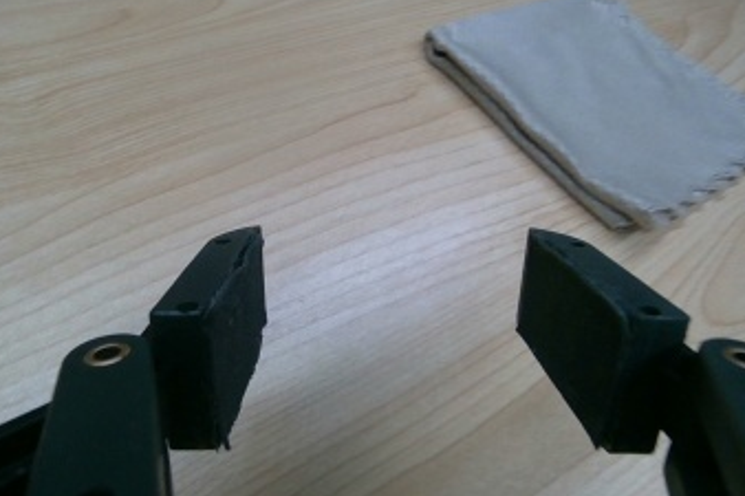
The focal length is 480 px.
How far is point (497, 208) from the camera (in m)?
0.169
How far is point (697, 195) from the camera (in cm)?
18.5
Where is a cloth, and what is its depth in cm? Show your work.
Location: (611, 98)
Opposite edges: (472, 17), (726, 188)
Size in pixels = √((726 - 472)² + (188 - 17)²) = 306 px
Physical size ≈ 13.5 cm
Depth = focal length · physical size / size in pixels = 480 · 13.5 / 306 = 21.2 cm
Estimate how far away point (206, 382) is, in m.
0.068
